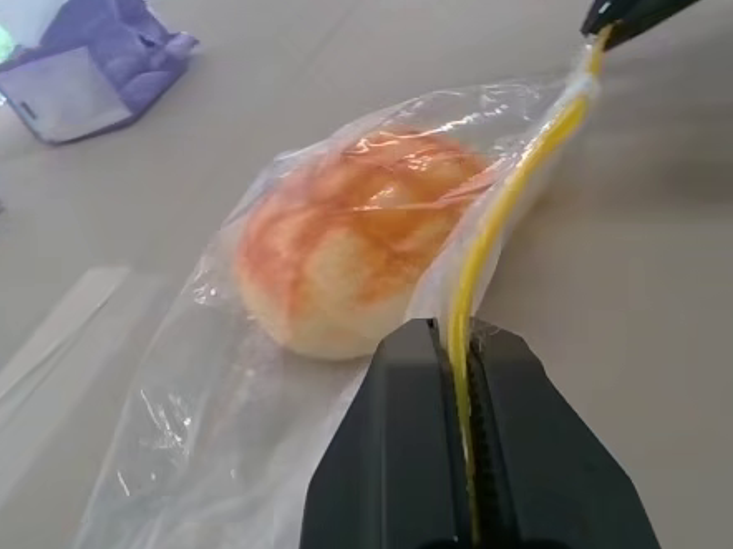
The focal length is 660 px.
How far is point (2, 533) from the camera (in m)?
0.199
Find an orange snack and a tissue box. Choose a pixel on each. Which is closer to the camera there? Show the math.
Orange snack: pixel (337, 246), depth ~ 19.1 cm
Tissue box: pixel (105, 60), depth ~ 43.2 cm
Depths: 19.1 < 43.2
Answer: orange snack
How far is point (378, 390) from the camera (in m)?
0.075
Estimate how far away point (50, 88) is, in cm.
44.9
